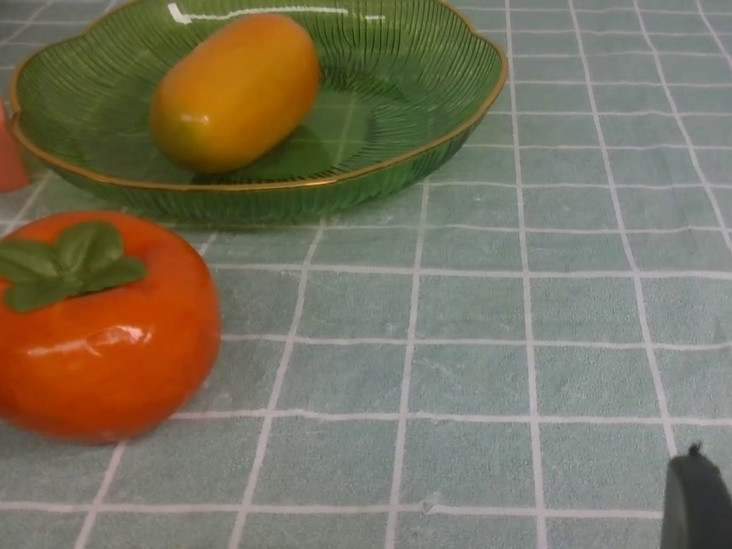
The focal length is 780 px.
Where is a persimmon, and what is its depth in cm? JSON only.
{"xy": [86, 326], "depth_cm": 23.7}
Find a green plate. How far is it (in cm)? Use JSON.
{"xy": [412, 67], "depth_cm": 47.4}
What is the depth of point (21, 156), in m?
0.390
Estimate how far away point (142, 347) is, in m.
0.243
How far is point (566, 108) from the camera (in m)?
0.469
